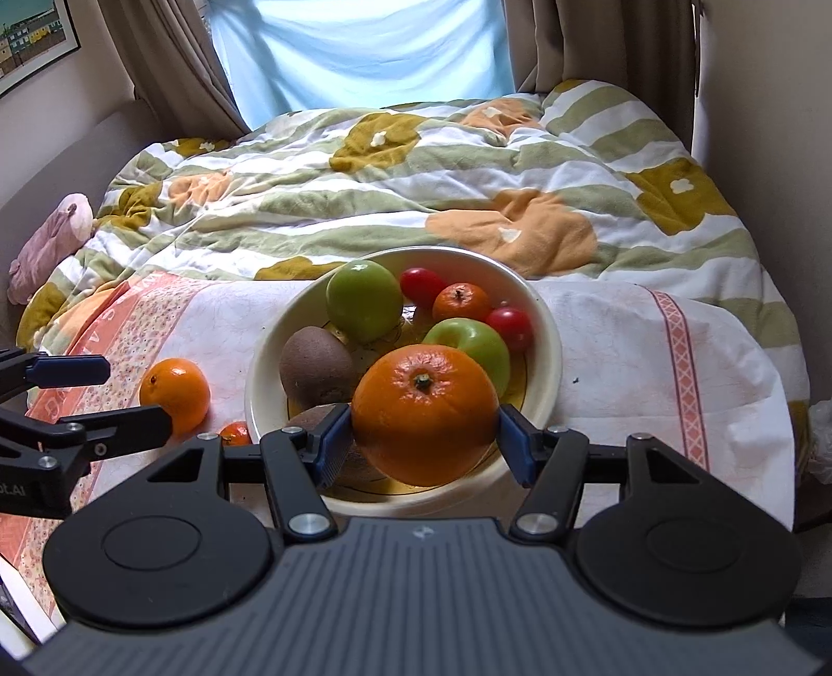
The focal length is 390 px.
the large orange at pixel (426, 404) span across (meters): 0.049
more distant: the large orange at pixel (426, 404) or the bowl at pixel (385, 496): bowl
